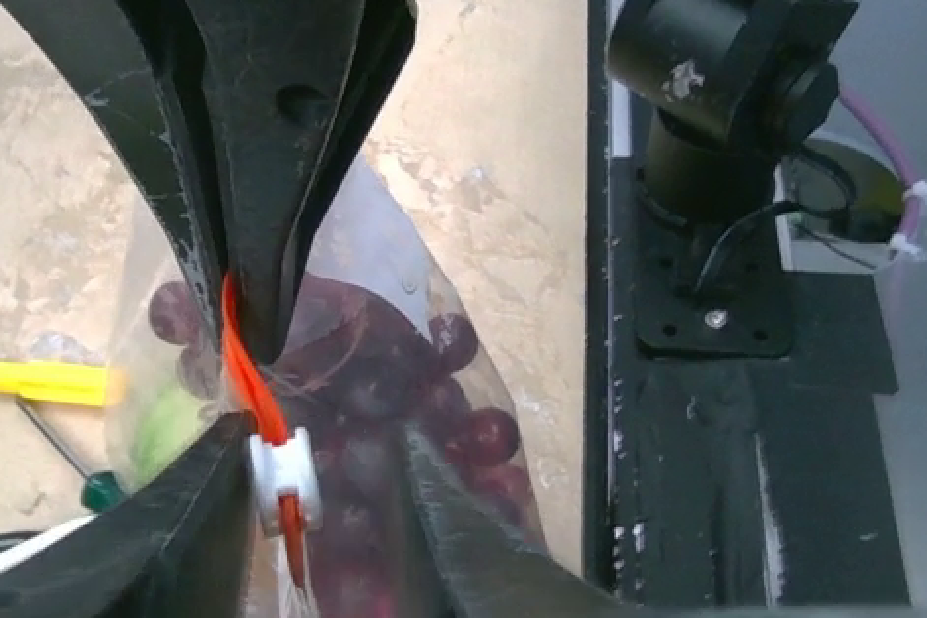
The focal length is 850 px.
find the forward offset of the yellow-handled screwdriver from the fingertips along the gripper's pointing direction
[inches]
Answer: Approximately 7 inches
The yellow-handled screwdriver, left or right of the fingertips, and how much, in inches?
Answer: 6 inches to the left
